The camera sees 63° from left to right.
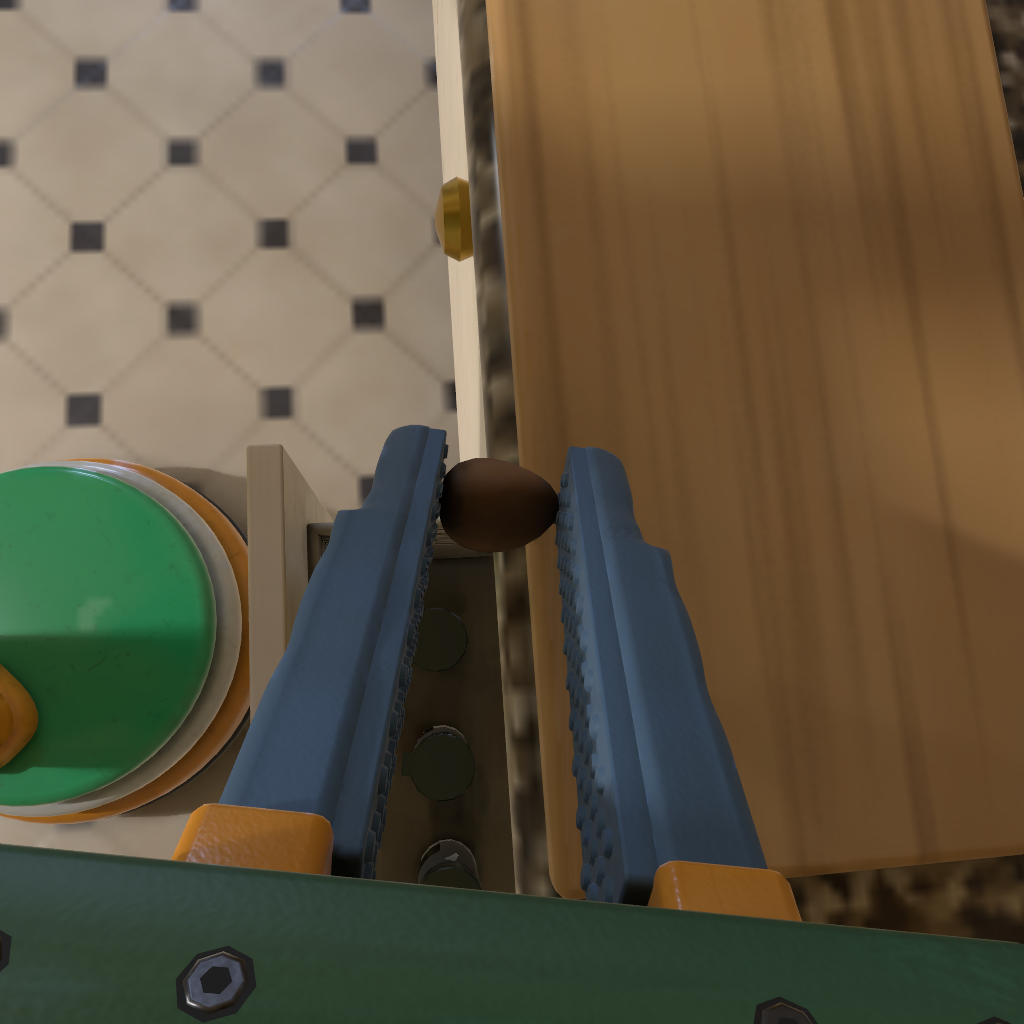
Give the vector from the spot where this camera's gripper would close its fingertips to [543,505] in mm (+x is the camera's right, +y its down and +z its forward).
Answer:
(8, 6, -10)

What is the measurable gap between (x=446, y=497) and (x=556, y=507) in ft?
0.072

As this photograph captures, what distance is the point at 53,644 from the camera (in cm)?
86.5

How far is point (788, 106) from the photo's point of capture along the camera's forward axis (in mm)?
220

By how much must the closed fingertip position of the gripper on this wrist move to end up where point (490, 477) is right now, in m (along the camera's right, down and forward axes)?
(-0.002, 0.001, -0.014)

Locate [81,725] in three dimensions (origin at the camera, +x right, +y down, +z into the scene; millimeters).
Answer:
(-438, 217, 853)

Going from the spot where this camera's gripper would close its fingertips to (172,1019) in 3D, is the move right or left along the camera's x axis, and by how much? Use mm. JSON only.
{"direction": "left", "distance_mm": 18}

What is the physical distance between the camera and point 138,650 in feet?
2.860

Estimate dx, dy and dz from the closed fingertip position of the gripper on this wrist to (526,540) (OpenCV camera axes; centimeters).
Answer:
(0.5, 1.3, -0.7)

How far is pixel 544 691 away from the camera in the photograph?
188mm

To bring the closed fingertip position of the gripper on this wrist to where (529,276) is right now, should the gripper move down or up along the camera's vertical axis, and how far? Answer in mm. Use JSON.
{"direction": "up", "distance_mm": 50}

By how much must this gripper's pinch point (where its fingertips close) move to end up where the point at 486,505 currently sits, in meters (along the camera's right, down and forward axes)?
(-0.003, 0.006, -0.015)

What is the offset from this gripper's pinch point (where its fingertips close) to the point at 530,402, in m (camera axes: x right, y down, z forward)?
(0.006, -0.019, 0.031)

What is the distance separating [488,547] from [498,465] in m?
0.016

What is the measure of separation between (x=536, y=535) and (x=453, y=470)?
2.0 centimetres

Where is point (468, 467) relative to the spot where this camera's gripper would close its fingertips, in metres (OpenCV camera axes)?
(-0.006, -0.001, -0.011)

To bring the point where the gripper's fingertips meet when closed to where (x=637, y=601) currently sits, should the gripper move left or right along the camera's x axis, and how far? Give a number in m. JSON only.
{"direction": "right", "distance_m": 0.019}

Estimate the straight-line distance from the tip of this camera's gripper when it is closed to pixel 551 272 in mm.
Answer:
64

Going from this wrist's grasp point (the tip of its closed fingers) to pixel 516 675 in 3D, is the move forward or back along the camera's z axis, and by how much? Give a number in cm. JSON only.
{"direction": "forward", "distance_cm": 4.0}

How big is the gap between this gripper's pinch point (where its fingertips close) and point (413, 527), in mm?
44
